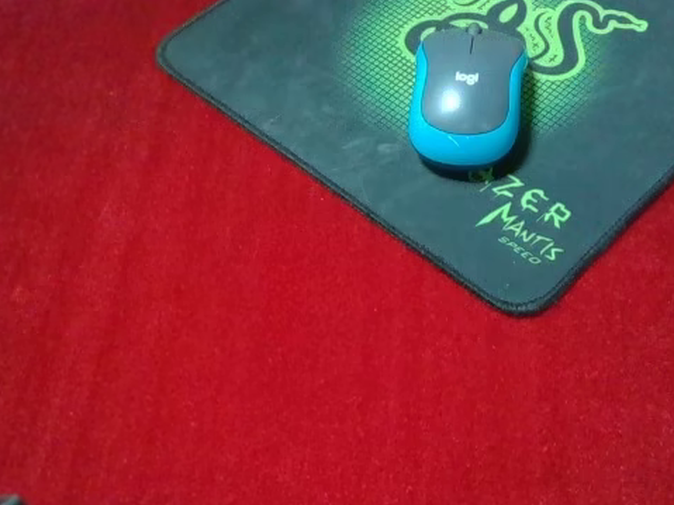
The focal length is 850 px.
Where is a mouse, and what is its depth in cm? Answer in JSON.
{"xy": [467, 94], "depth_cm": 41.7}
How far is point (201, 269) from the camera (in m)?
0.416
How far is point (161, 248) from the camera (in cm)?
42.4
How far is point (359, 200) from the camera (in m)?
0.433
